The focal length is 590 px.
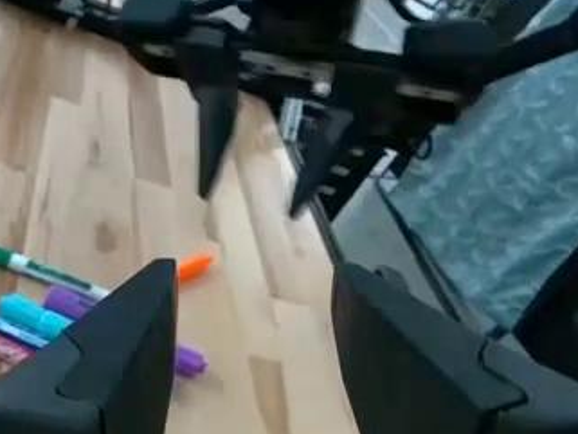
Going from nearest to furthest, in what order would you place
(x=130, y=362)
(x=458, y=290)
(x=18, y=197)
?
(x=130, y=362) → (x=18, y=197) → (x=458, y=290)

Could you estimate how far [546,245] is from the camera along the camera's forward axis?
233.2cm

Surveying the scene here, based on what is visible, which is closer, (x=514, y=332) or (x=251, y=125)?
(x=251, y=125)

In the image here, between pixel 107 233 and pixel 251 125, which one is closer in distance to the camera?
pixel 107 233

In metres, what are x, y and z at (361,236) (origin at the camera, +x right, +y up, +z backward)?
(0.299, -0.083, -2.594)

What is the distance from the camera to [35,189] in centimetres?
47.1

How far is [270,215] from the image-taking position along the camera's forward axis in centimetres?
64.6

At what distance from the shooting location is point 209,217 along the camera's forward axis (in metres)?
0.580

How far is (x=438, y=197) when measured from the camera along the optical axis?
2.765m

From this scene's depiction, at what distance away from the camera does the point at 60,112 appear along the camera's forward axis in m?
0.577

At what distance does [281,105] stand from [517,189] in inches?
71.69

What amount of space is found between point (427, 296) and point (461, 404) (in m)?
2.515

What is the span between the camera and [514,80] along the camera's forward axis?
2517 mm

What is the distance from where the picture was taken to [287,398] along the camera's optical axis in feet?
1.488

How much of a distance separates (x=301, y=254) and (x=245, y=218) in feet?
0.227

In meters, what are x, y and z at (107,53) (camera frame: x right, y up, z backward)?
(-0.239, 0.215, -0.735)

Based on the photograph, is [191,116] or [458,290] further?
[458,290]

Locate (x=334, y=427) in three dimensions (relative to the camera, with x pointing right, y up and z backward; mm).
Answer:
(32, -160, -459)

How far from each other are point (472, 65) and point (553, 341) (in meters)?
2.247

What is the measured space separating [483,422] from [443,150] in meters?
2.814

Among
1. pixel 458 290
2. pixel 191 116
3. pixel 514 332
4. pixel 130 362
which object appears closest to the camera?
pixel 130 362

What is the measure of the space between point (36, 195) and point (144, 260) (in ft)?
0.348

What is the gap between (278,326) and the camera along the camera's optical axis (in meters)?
0.510
